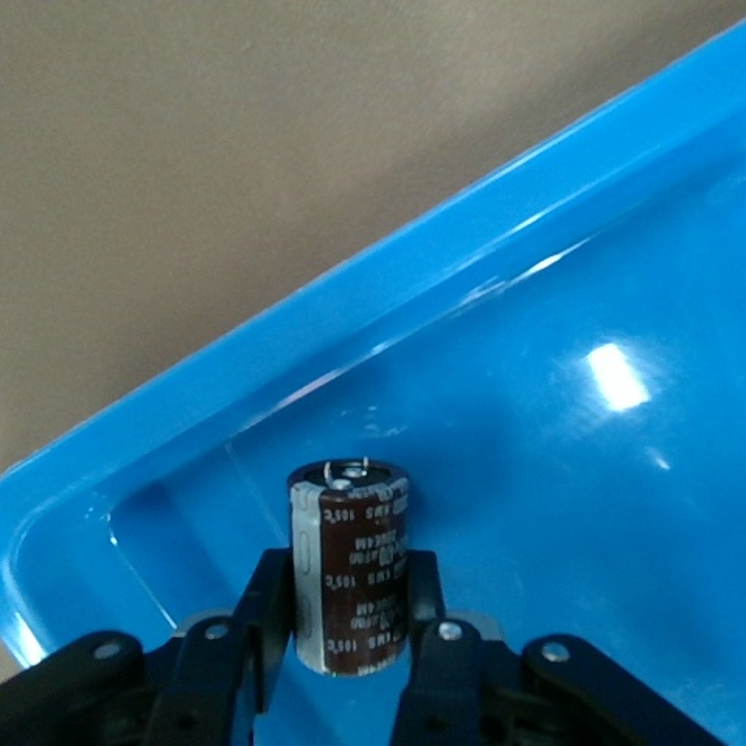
Q: Looking at the picture, what's the actual width of the electrolytic capacitor (centimetres)? Tell me briefly.
A: roughly 2.7 cm
Q: For this image, determine the depth of the electrolytic capacitor. I need it in centimetres. Tell me briefly.
A: Around 13.8 cm.
Q: What's your best estimate of how long the electrolytic capacitor is (centimetres)? Tell me briefly.
A: It comes to about 5.2 cm.
Q: How far do you reckon the tray located at (630, 468) is from the electrolytic capacitor located at (350, 544) (centimetres)? Tell me briefly.
A: Close to 8.1 cm.
